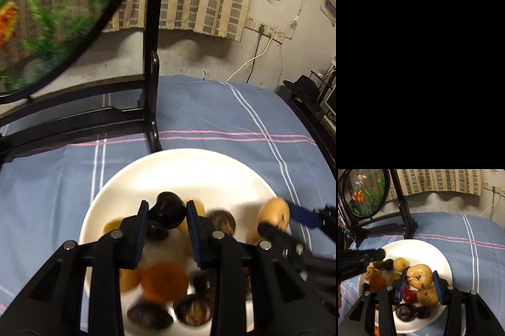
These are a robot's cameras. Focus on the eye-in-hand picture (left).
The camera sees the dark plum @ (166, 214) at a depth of one hundred fifteen millimetres.
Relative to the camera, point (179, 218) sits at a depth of one hundred seventeen millimetres.
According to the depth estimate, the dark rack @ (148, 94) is one hundred ninety millimetres from the camera.
